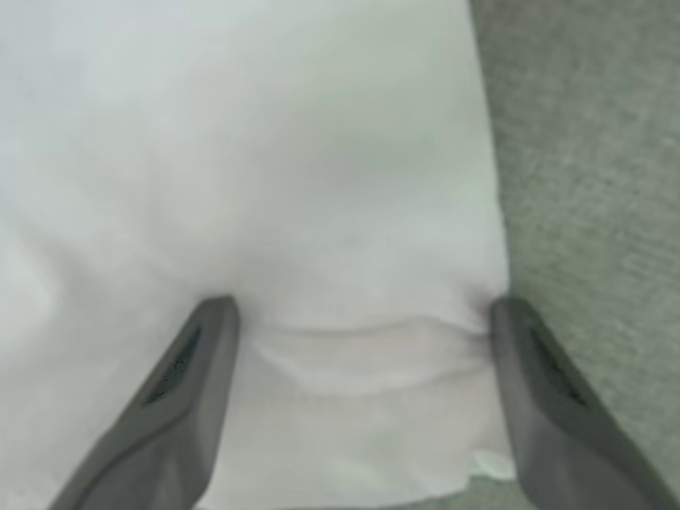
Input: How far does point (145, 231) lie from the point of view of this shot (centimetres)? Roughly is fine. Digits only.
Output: 11
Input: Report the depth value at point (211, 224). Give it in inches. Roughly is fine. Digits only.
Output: 4
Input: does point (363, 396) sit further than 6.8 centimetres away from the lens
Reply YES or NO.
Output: YES
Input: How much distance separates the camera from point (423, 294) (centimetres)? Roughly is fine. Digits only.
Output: 11
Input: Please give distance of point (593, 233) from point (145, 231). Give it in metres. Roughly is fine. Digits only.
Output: 0.07
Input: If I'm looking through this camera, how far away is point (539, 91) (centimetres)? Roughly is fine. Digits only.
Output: 10
